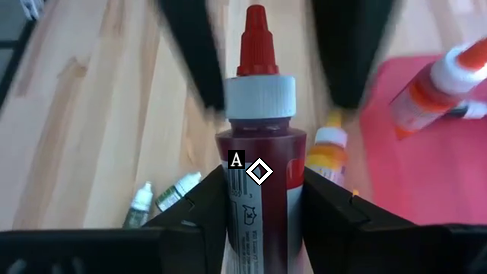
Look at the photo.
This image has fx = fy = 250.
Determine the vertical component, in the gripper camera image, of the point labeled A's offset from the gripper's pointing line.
Up by 1.9cm
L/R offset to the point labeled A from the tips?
Left by 0.5cm
